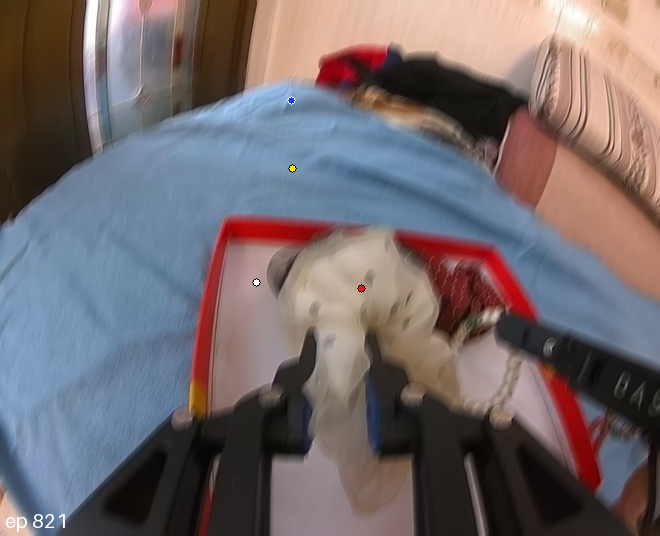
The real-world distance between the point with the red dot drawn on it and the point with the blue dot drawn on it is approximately 475mm.
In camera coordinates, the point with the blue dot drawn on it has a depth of 463mm.
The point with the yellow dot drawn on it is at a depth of 340mm.
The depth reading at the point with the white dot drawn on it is 202mm.
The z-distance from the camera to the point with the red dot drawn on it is 120mm.
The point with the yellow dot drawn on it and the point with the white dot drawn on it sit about 191mm from each other.
